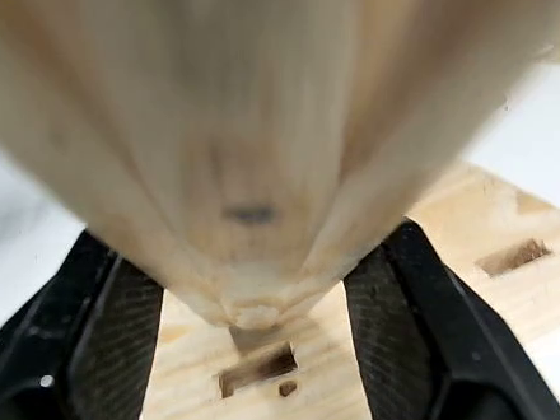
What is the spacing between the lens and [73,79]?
4.4 centimetres

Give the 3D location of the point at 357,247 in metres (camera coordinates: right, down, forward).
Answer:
(0.014, 0.007, 0.071)

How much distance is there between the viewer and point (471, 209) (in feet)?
0.798

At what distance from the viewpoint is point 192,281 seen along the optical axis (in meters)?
0.074

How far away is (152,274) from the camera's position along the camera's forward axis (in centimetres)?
7.3

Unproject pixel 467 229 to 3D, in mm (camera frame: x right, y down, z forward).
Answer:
(105, 11, 230)

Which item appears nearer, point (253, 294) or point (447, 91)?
point (447, 91)

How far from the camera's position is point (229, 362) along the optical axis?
0.592 ft

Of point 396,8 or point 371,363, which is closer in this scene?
point 396,8

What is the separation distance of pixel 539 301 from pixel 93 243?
198 millimetres

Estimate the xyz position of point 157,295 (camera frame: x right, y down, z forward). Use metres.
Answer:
(-0.026, 0.018, 0.079)

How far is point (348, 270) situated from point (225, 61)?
0.170ft

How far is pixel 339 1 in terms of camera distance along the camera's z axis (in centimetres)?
4.0

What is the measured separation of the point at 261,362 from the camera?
18.0 centimetres

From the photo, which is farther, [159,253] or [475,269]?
[475,269]

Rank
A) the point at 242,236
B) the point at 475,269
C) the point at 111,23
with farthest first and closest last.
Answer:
the point at 475,269, the point at 242,236, the point at 111,23

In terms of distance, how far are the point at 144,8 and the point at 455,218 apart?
0.764 feet

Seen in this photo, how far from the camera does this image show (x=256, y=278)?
72 millimetres

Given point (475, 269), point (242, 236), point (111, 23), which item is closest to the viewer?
point (111, 23)

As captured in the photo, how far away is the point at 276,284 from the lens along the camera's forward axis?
0.247 ft

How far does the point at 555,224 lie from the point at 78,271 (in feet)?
0.796

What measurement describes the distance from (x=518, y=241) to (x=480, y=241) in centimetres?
1.8

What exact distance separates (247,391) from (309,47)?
0.162 m
